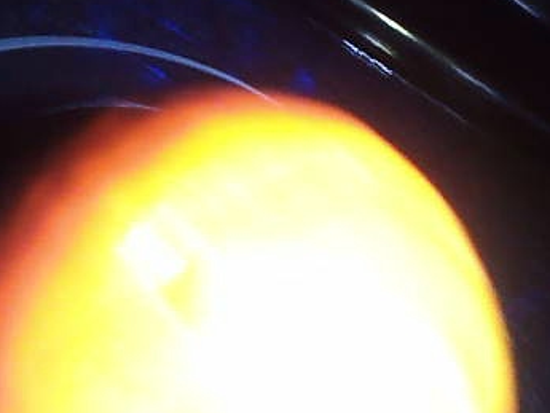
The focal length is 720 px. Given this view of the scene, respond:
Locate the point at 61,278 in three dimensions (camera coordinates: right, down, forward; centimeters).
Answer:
(-2.5, 0.8, 8.6)

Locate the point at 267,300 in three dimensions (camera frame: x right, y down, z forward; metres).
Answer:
(-0.001, 0.011, 0.088)

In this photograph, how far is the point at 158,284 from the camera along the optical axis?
0.280 ft

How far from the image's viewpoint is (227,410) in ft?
0.272

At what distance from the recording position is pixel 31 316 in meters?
0.086

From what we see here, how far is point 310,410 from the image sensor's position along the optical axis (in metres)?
0.086

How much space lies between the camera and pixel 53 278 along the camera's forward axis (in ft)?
0.285

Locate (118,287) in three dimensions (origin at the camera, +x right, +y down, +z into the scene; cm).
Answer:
(-1.8, 0.9, 8.5)

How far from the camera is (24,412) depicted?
0.272 ft

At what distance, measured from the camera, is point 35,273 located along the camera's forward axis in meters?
0.088

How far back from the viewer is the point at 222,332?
8.5cm

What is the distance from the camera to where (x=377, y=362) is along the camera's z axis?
9.0 cm
